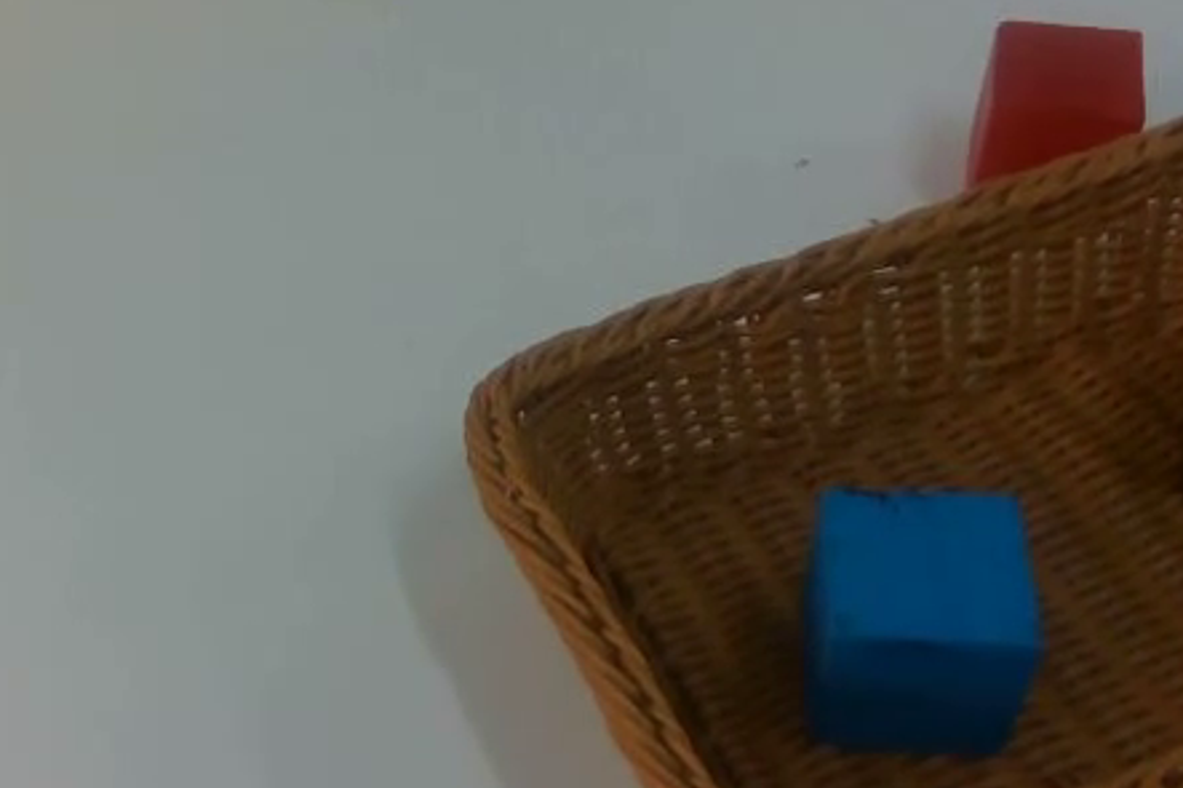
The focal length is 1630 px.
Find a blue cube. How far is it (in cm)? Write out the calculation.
Position in the image: (922, 618)
Opposite edges: (920, 753), (927, 489)
Apparent size = √((927 - 920)² + (753 - 489)²) = 264 px
True size ≈ 7.0 cm
Distance from the camera = focal length · true size / apparent size = 1630 · 7.0 / 264 = 43.2 cm
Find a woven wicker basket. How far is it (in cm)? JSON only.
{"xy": [548, 500], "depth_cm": 44.4}
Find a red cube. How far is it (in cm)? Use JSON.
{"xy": [1056, 97], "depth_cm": 54.6}
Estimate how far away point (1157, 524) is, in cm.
48.2
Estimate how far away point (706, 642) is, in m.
0.465
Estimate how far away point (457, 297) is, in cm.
57.8
